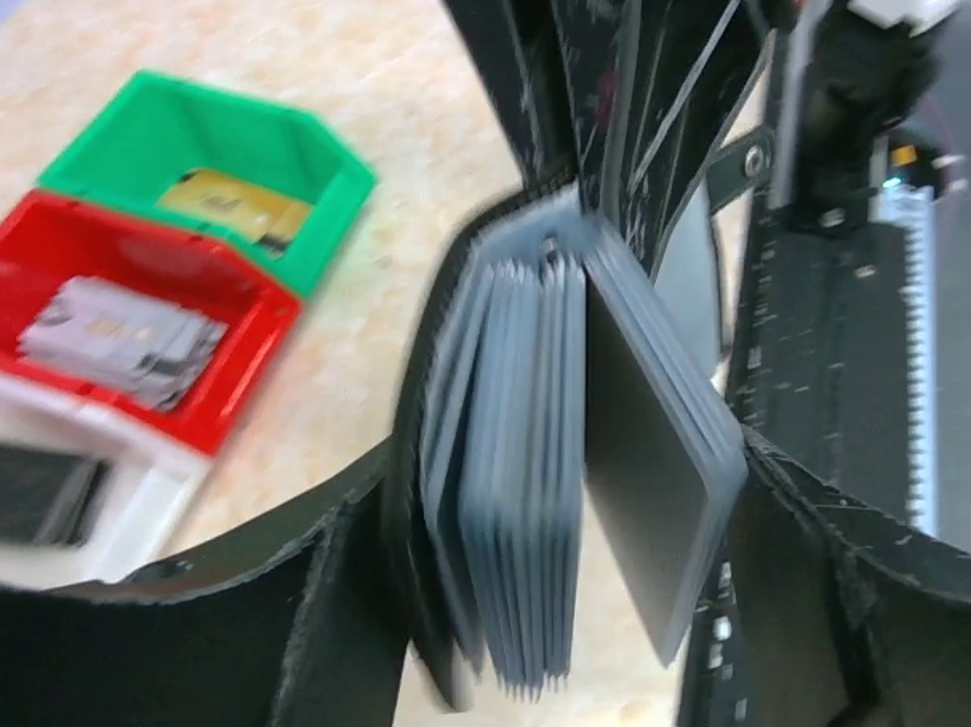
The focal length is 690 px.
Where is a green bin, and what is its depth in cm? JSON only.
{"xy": [176, 128], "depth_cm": 52.6}
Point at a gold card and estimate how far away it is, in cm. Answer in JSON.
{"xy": [213, 197], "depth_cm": 53.6}
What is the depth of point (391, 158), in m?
0.577
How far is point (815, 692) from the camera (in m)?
0.090
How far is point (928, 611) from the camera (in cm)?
6.1
